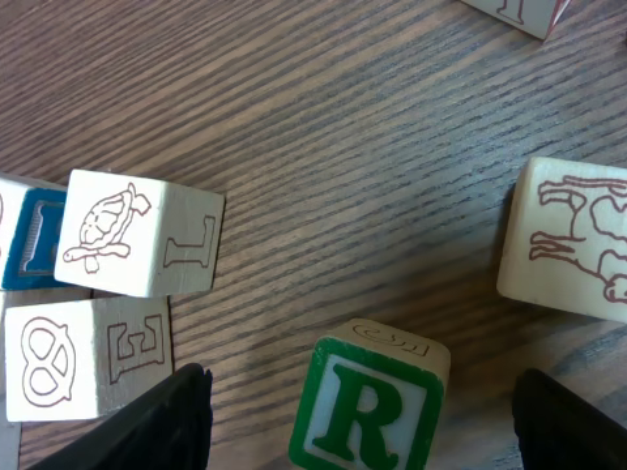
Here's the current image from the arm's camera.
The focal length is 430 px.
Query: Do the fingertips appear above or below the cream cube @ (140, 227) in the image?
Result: Below
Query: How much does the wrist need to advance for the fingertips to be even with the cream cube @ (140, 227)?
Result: Approx. 25 mm
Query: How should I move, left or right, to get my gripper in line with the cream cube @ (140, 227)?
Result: Left
